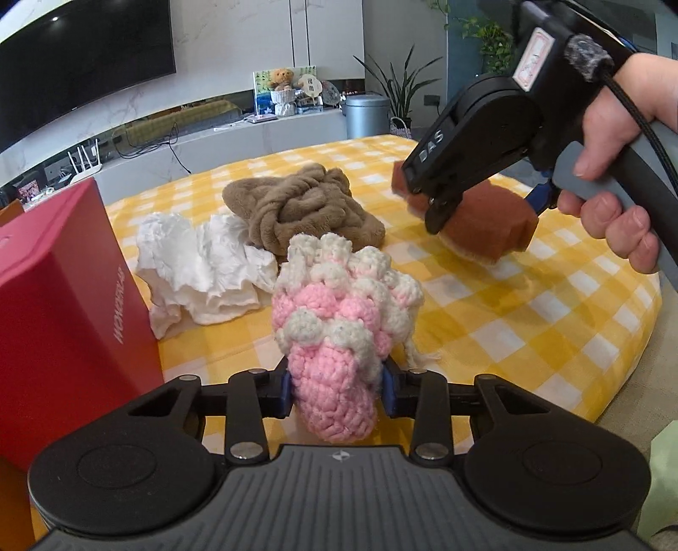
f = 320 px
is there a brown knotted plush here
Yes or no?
yes

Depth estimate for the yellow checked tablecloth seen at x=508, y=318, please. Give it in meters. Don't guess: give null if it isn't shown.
Roughly 0.194 m.

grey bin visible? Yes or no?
yes

